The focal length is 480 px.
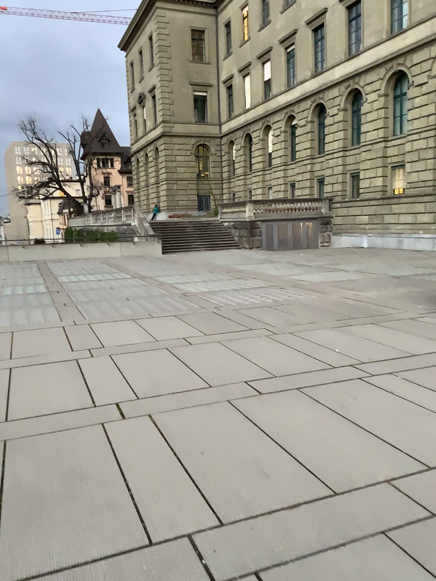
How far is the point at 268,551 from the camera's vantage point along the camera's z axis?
7.85ft

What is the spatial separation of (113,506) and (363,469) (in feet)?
5.29

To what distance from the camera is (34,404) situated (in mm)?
4438

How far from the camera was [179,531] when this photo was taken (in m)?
2.58

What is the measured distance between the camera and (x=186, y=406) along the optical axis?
4.33m

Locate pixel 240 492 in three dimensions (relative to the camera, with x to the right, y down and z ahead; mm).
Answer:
(144, 1269, 2934)

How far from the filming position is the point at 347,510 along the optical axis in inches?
107

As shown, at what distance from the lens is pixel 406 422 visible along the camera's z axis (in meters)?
3.92

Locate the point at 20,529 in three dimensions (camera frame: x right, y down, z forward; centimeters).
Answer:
(-107, 133, 262)

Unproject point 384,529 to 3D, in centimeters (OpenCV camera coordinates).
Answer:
(89, 130, 256)

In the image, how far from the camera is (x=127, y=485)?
304cm

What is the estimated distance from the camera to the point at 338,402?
435cm

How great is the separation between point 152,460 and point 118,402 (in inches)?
47.3

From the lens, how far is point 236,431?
3.80 m

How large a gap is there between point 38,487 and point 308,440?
6.26ft
